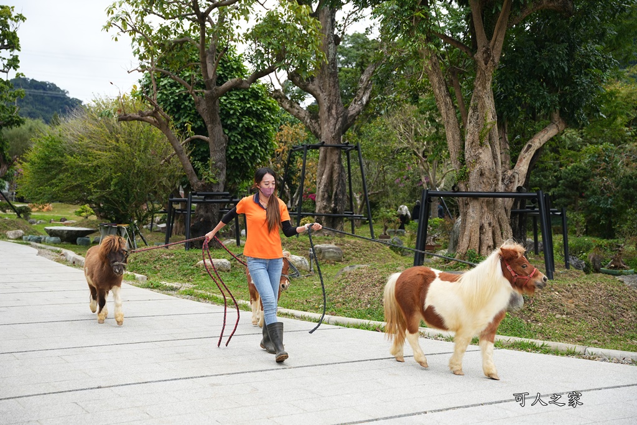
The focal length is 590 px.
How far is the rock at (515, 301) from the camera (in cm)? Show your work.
Opposite edges: (518, 292), (512, 312)
Real size ≈ 19.8 cm
Size in pixels = sqrt((518 - 512)^2 + (312 - 292)^2) = 21 px
Distance = focal length * real size / size in pixels = 590 * 19.8 / 21 = 556.3 cm
